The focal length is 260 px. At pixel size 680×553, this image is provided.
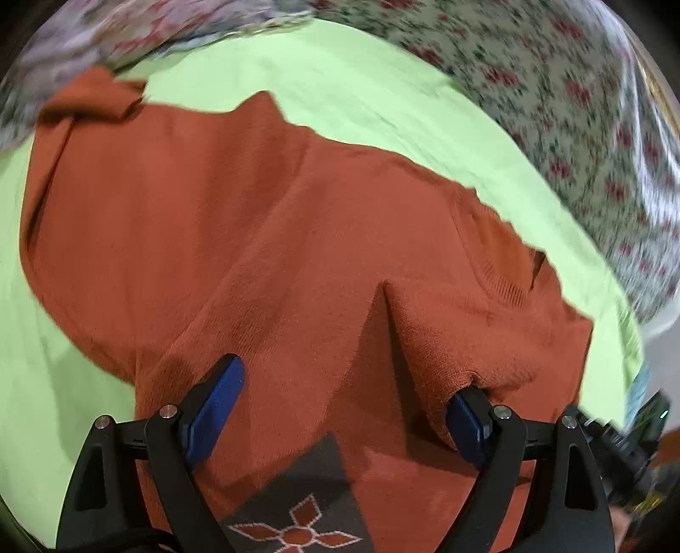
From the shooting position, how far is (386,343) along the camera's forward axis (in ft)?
0.499

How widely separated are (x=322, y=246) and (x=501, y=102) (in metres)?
0.349

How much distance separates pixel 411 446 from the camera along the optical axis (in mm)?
137

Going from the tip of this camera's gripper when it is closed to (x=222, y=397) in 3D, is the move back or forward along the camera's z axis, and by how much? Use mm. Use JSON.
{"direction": "back", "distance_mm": 44}

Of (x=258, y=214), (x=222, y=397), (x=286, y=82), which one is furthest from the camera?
(x=286, y=82)

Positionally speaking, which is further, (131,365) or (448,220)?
(448,220)

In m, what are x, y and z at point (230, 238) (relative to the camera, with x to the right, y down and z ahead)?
(-0.061, -0.027, 0.140)

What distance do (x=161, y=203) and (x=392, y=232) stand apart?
156 millimetres

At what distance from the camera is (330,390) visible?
0.135 metres

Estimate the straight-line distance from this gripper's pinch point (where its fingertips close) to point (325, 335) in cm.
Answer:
1.6

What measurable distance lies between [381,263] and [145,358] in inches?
5.95

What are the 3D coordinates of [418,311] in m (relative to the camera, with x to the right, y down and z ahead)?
(0.048, 0.015, 0.146)

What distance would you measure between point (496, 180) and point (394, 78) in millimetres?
173

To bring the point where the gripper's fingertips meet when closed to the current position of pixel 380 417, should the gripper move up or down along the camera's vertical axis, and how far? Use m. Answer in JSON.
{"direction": "down", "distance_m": 0.042}

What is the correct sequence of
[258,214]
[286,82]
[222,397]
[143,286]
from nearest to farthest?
[222,397], [143,286], [258,214], [286,82]

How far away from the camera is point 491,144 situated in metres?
0.241

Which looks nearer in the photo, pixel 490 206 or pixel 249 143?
pixel 249 143

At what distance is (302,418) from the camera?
0.411 feet

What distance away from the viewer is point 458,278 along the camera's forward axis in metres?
0.183

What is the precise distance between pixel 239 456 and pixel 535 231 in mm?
343

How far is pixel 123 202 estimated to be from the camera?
4.78 inches

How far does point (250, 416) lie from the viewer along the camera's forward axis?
116 millimetres

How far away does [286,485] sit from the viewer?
0.109 metres

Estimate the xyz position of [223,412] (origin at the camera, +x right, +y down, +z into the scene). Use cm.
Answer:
(-4.3, 4.8, 8.5)

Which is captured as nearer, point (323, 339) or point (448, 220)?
point (323, 339)

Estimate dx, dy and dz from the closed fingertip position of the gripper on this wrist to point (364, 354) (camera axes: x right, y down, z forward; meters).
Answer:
(0.016, 0.005, 0.016)

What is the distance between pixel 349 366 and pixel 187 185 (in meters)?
0.151
